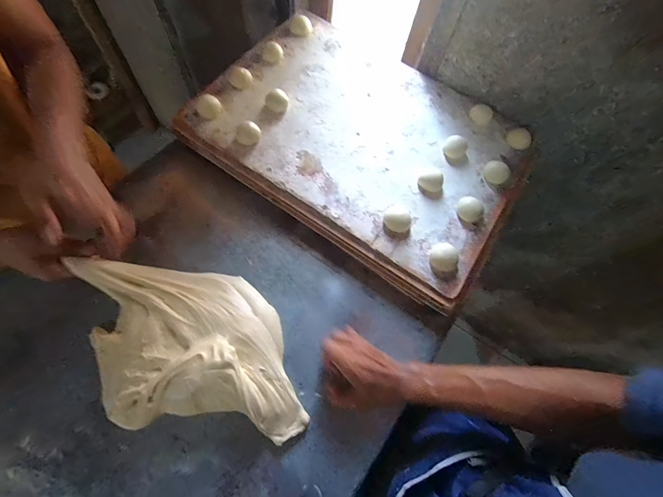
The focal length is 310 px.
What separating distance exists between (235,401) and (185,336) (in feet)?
0.381

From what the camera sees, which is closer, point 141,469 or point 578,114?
point 141,469

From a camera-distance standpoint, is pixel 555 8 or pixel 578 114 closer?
pixel 555 8

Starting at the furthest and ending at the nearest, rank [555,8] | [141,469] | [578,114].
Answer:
[578,114] → [555,8] → [141,469]

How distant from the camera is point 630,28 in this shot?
1.489 feet

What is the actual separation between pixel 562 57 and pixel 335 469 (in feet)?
2.490

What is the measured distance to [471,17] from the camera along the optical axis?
22.41 inches

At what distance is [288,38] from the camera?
2.250ft

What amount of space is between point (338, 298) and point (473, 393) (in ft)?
0.766

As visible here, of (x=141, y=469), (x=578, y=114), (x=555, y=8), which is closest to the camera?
(x=141, y=469)

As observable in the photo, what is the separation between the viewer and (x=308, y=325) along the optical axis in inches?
19.73

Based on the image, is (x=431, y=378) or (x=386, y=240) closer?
(x=431, y=378)

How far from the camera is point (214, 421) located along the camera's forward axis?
44.3cm

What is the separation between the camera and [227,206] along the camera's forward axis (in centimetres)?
57.2

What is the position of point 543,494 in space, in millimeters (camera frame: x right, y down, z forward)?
(202, 234, 302)

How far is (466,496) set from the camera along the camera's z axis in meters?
0.372

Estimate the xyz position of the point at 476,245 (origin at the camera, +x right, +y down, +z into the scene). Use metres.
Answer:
(0.247, -0.006, 0.533)

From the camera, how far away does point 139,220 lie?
52.8 centimetres

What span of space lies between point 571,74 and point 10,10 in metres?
0.915

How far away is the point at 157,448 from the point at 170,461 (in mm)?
25

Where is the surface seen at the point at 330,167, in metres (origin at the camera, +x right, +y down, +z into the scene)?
(-0.002, -0.147, 0.566)

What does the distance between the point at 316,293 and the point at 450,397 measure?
0.797ft

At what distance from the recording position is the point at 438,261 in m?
0.501
